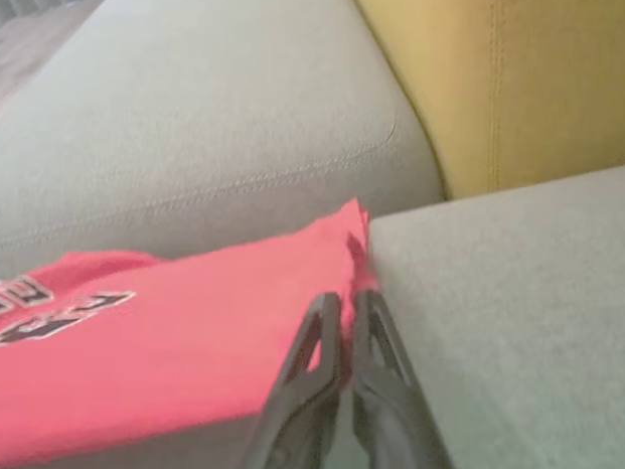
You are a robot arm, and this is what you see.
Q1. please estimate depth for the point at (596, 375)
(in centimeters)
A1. ~19.0cm.

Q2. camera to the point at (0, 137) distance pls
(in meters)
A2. ~0.607m.

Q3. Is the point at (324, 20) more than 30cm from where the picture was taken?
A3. Yes.

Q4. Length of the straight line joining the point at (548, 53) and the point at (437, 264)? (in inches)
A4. ~7.6in.

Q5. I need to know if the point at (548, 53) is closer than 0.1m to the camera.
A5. No.

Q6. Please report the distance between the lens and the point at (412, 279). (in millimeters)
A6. ~260mm.

